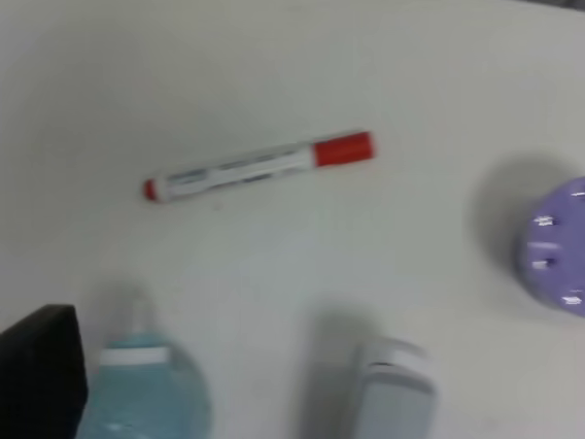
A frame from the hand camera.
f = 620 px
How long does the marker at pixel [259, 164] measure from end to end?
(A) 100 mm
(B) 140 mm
(B) 140 mm
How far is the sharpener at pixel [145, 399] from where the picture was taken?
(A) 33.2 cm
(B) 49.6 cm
(A) 33.2 cm
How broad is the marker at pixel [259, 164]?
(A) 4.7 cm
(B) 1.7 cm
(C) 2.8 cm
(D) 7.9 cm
(B) 1.7 cm
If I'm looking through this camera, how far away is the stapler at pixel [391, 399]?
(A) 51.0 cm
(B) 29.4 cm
(B) 29.4 cm
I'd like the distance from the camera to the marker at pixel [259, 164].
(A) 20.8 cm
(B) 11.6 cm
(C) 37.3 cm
(C) 37.3 cm
